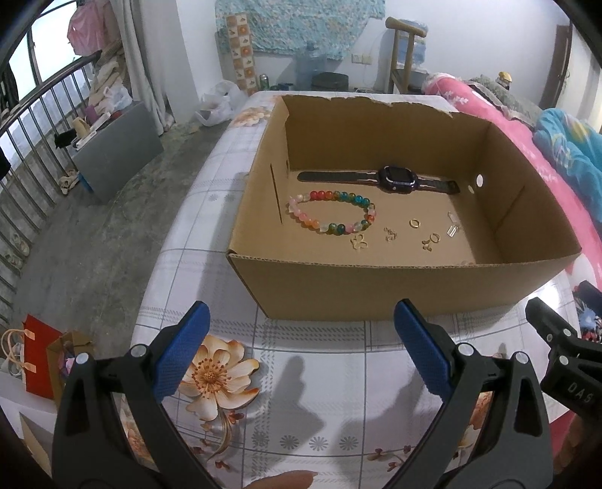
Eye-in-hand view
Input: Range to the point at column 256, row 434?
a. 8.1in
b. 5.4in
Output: b.
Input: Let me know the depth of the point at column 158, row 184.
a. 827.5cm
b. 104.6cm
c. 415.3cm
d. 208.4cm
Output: b.
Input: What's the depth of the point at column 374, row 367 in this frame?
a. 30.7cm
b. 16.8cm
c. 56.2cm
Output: b.
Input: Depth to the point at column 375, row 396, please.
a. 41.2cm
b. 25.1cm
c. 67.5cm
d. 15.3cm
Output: d.
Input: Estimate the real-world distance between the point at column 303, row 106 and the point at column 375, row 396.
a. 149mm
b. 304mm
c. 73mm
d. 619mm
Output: b.
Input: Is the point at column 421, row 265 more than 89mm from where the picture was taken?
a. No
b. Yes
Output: b.
